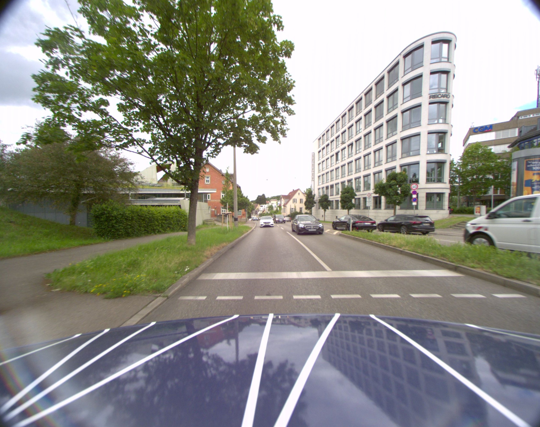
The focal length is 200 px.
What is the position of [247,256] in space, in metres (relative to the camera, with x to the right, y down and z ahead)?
(-0.86, 1.71, 7.71)

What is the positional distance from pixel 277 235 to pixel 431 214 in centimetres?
1990

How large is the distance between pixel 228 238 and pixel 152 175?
115ft

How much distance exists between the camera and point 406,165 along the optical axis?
24.4 meters

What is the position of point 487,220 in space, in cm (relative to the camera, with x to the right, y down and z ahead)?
(174, 6, 154)

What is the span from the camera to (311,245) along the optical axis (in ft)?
33.3

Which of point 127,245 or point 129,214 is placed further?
point 129,214

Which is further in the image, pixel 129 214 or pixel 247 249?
pixel 129 214

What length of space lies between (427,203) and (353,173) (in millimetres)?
14783

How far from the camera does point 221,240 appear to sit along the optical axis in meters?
10.4

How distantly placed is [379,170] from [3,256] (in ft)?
114

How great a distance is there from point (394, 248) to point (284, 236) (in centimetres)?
801

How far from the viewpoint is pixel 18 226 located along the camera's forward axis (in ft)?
29.4

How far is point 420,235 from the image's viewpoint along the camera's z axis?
41.8 ft

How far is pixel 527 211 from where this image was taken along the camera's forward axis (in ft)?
4.17

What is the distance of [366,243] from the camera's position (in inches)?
371

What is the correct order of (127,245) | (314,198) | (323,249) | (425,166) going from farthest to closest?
(314,198) > (425,166) > (127,245) > (323,249)

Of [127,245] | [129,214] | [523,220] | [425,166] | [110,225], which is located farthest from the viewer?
[425,166]

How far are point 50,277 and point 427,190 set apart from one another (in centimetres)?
3007

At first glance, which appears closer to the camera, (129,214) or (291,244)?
(291,244)

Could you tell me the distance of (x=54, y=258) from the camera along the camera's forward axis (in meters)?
6.84

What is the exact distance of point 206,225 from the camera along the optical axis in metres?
25.2

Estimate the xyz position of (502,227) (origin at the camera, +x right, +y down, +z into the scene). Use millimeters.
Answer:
(1735, 104, 1447)
